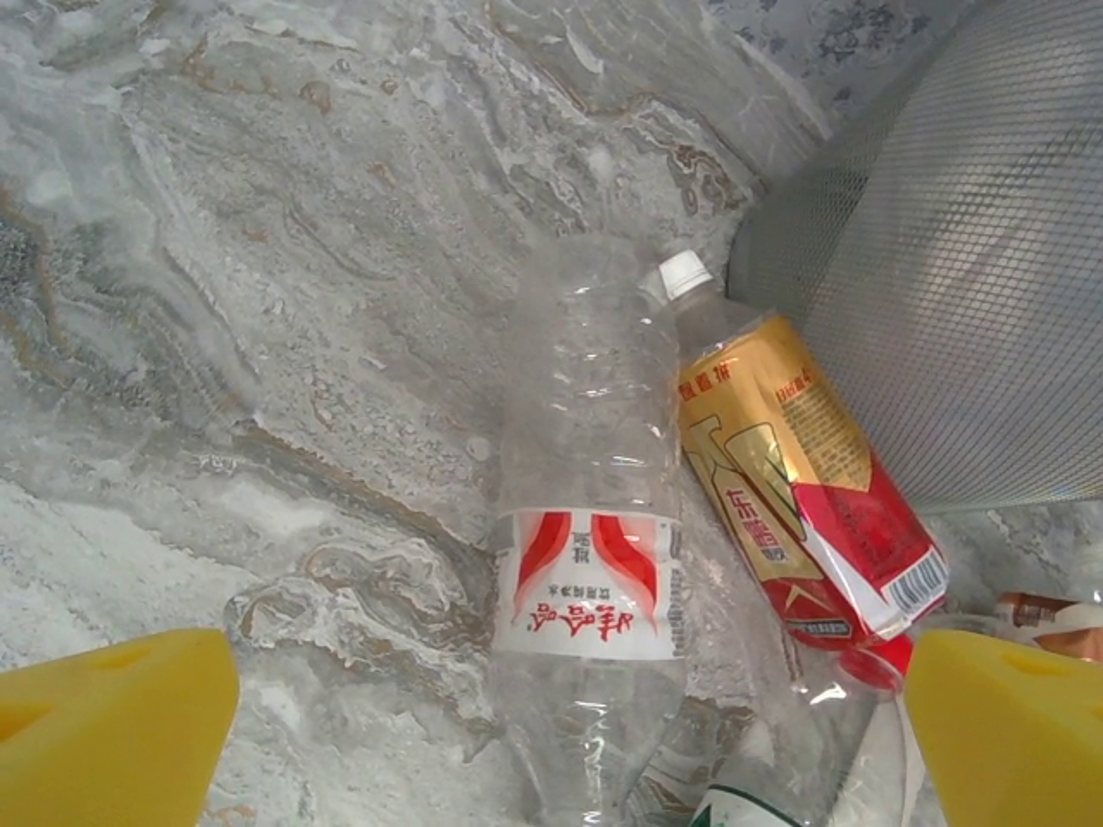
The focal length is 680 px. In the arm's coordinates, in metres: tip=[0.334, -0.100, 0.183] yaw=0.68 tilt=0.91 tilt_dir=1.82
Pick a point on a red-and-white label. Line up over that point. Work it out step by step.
Red-and-white label: at (588, 578)
Spot straight below the gripper: (342, 666)
Offset right in the picture ≈ 0.062 m
Offset up in the picture ≈ 0.027 m
Picture right, in the arm's axes = (cos(yaw), sin(yaw)) = (cos(0.68), sin(0.68)) = (0.778, 0.629)
Picture up, in the arm's axes = (-sin(yaw), cos(yaw)) = (-0.629, 0.778)
Move = offset right * picture right + offset up * picture up = 0.062 * (0.778, 0.629) + 0.027 * (-0.629, 0.778) = (0.031, 0.060) m
New position = tip + move = (0.334, -0.100) + (0.031, 0.060) = (0.365, -0.040) m
Length of the move = sqrt(0.031^2 + 0.060^2) = 0.068 m
Lined up to begin with (within 0.02 m)? 0.068 >= 0.02, so no
